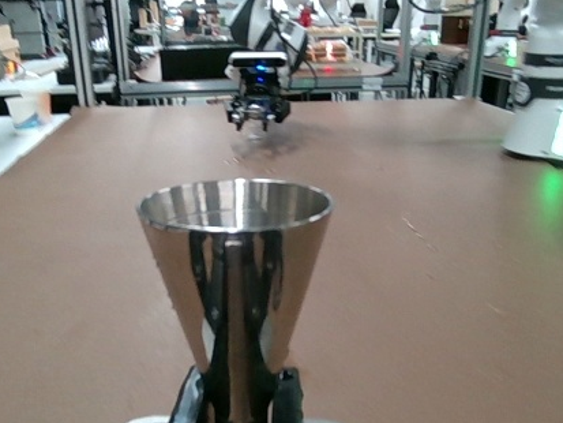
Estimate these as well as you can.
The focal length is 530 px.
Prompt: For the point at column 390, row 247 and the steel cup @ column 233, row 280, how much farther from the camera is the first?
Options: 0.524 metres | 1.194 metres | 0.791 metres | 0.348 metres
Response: 0.524 metres

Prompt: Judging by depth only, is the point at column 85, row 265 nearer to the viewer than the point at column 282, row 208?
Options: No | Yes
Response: No

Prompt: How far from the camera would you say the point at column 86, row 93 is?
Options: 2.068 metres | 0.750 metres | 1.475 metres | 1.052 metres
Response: 1.475 metres

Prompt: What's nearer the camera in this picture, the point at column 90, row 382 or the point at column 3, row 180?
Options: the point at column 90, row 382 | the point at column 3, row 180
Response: the point at column 90, row 382

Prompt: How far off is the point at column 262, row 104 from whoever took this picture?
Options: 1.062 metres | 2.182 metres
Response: 1.062 metres

